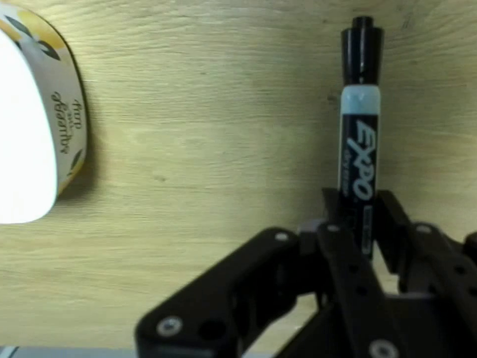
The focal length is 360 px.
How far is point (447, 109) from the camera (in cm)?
32.1
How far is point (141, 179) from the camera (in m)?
0.366
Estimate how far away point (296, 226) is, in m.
0.393
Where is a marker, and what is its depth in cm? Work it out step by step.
Location: (361, 38)
Edge pixels: (340, 135), (378, 136)
Size in pixels = sqrt((378 - 340)**2 + (136 - 135)**2) = 38 px
Physical size ~ 1.7 cm
Depth = focal length * physical size / size in pixels = 360 * 1.7 / 38 = 16.1 cm
